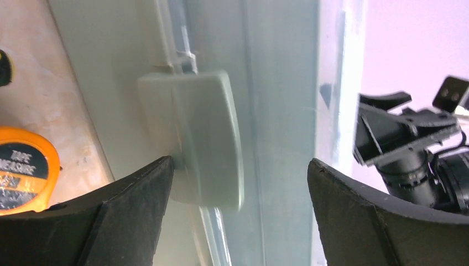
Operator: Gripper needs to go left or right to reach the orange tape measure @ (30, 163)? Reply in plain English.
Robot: Compared with the jaws, the orange tape measure @ (30, 163) is off to the left.
